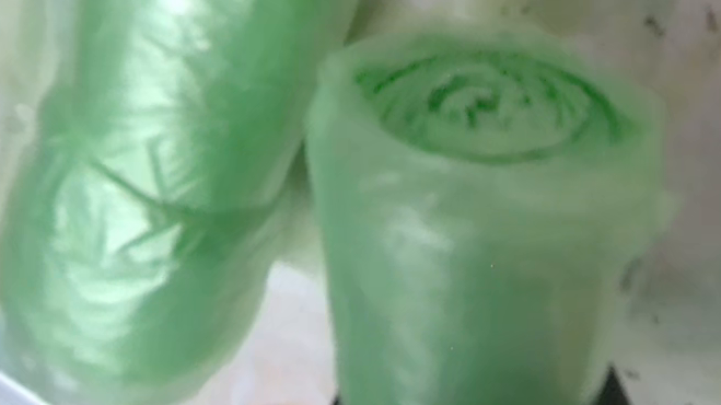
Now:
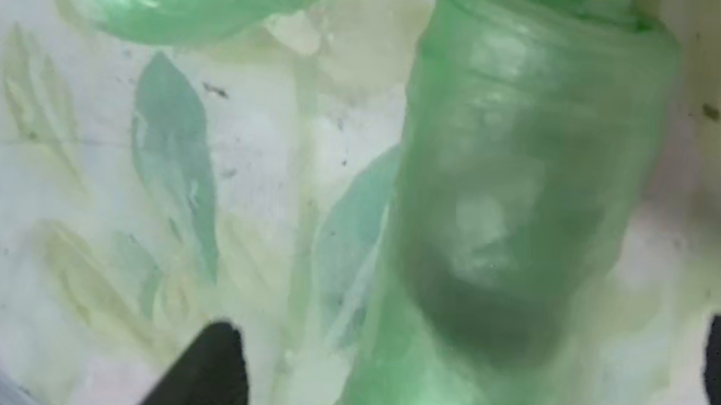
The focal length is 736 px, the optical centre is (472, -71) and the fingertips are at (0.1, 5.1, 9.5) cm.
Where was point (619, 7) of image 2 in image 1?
out of view
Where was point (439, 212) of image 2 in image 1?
out of view
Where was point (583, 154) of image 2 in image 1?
out of view
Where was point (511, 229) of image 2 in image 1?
out of view
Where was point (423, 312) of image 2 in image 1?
out of view
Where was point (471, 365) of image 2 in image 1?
[177, 36]
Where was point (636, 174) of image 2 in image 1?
out of view
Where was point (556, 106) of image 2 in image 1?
out of view
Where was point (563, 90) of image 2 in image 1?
out of view
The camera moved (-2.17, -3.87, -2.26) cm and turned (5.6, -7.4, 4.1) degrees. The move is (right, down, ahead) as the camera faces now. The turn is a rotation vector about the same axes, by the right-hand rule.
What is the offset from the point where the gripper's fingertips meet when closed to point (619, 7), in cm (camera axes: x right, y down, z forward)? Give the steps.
Same point in image 1: out of view, so can't triangulate
Depth ≈ 11.1 cm
Right of the camera = (x − centre x) × depth ÷ focal length = (619 − 472) × 11.1 ÷ 736 = 2.2 cm
Down from the camera = (y − centre y) × depth ÷ focal length = (7 − (-71)) × 11.1 ÷ 736 = 1.2 cm
Offset = (right, down, depth) − fingertips = (2.2, 1.2, 11.1) − (0.1, 5.1, 9.5) = (2.1, -3.9, 1.6) cm
Would the fingertips close on that exact spot? no
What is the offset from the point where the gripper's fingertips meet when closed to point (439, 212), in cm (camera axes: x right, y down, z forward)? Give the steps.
Same point in image 1: out of view, so can't triangulate
Depth ≈ 11.0 cm
Right of the camera ≈ -0.5 cm
Down from the camera ≈ 3.9 cm
Offset = (right, down, depth) − fingertips = (-0.5, 3.9, 11.0) − (0.1, 5.1, 9.5) = (-0.6, -1.2, 1.5) cm
Would the fingertips close on that exact spot? no
